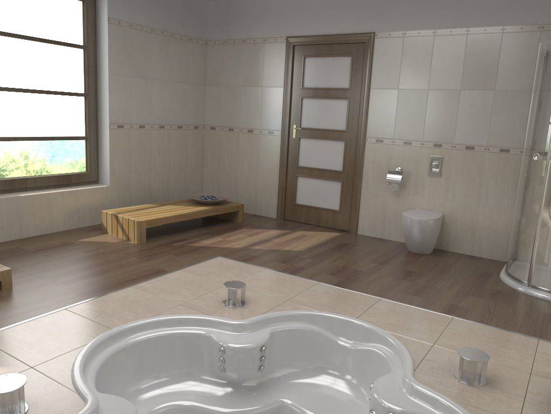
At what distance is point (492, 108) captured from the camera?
4.41 metres

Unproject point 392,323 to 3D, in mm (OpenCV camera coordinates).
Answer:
(738, 731, 3008)

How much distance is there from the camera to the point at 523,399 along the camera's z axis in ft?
7.34

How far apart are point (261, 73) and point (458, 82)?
229cm

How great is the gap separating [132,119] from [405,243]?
3.26m

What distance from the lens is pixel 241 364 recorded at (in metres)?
2.73

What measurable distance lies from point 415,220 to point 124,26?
3.59m

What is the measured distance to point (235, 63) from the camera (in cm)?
591

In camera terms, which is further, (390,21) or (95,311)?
(390,21)

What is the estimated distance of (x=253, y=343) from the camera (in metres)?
2.75

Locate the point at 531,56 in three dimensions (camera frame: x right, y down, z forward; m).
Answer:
(2.25, -1.31, 4.18)

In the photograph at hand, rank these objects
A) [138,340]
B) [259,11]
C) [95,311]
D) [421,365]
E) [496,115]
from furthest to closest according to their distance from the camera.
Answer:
1. [259,11]
2. [496,115]
3. [95,311]
4. [138,340]
5. [421,365]

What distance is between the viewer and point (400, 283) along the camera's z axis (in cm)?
376

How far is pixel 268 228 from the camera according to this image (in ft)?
17.5

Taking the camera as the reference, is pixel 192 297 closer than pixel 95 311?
No

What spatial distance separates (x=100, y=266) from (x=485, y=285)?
307 cm

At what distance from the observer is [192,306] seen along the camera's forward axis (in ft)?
10.1

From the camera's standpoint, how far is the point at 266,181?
589 cm

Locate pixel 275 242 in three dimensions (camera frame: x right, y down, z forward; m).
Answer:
(0.00, 0.36, 4.76)

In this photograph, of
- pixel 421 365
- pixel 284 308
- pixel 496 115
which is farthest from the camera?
pixel 496 115

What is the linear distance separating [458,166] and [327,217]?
156 cm

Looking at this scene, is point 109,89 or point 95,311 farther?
point 109,89

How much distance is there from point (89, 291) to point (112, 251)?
959 mm
